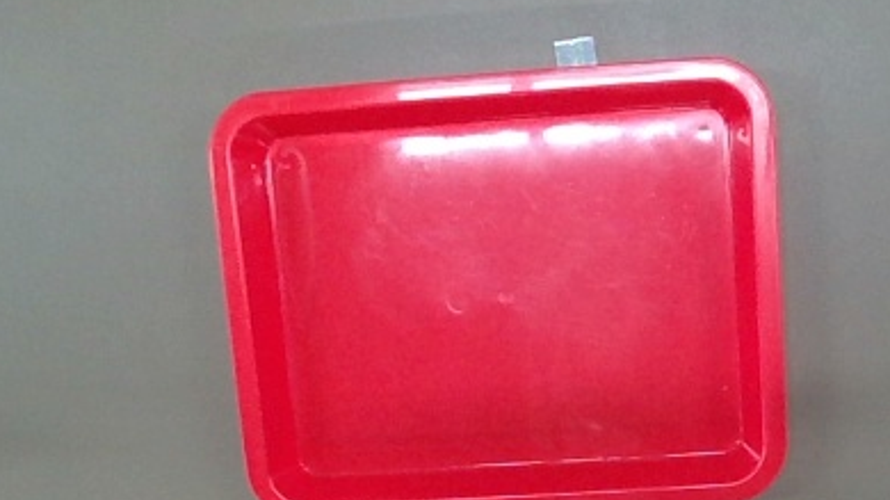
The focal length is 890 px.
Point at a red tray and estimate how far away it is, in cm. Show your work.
Location: (507, 293)
Opposite edges: (229, 313), (778, 276)
Span in pixels = sqrt((778 - 229)^2 + (313 - 276)^2) = 550 px
Actual span ≈ 33.5 cm
Depth = focal length * actual span / span in pixels = 890 * 33.5 / 550 = 54.2 cm
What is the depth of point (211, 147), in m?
0.527
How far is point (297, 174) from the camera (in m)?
0.556
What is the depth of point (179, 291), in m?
0.571
